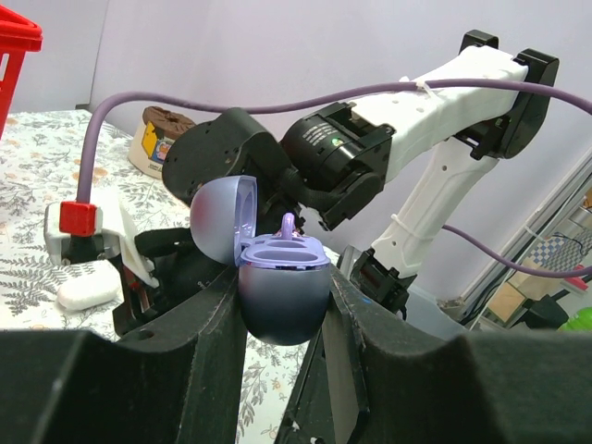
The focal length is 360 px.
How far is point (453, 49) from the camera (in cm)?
67.6
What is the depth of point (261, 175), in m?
0.236
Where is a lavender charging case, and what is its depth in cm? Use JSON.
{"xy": [284, 265], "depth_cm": 9.7}
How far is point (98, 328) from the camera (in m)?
0.398
